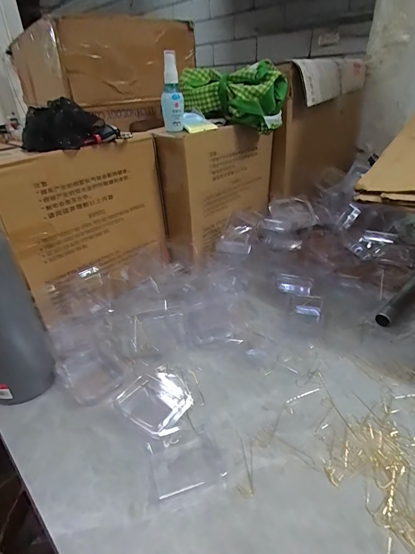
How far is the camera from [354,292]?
0.593 meters

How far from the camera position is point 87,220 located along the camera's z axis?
532 mm

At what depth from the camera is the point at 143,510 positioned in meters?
0.310

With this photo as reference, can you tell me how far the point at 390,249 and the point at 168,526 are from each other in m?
0.608

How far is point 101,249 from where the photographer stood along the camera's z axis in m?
0.570

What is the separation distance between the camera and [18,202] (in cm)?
45.4

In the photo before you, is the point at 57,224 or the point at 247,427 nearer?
the point at 247,427

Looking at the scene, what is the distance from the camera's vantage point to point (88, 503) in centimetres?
31.6

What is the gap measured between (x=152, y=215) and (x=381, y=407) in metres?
0.482

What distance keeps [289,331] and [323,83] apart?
0.563m

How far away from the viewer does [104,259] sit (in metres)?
0.578

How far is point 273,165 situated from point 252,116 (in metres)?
0.158

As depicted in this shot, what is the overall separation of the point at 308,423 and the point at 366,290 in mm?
309

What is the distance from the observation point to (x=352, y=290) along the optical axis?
0.597 m

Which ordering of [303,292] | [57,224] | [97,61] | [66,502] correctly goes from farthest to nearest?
[97,61] → [303,292] → [57,224] → [66,502]

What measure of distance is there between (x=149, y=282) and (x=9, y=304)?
0.259m

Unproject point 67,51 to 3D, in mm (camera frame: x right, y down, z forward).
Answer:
(-294, -476, 680)

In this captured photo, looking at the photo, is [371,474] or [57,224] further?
[57,224]

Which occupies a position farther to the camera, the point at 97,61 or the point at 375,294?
the point at 97,61

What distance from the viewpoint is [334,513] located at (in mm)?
301

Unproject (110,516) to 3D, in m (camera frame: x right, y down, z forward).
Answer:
(-0.092, 0.227, 0.305)

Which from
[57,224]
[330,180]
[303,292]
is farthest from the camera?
[330,180]

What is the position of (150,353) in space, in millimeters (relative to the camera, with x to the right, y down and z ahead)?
(-83, 111, 467)
